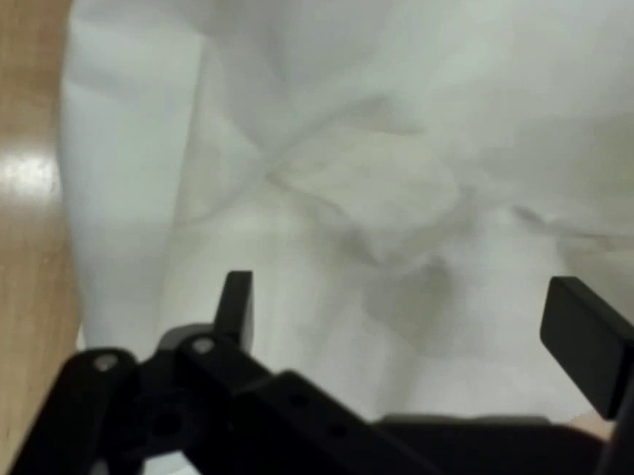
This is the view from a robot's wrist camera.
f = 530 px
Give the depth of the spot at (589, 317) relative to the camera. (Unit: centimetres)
13.9
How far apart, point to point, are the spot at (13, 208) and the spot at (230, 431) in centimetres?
23.0
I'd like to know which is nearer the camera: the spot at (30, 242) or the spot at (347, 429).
spot at (347, 429)
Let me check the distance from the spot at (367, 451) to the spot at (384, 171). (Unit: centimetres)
17.7
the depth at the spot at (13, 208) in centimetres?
27.2
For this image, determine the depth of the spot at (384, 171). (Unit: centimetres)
24.1
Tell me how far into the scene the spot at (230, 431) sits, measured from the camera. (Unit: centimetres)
9.7
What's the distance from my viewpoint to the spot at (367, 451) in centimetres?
7.7
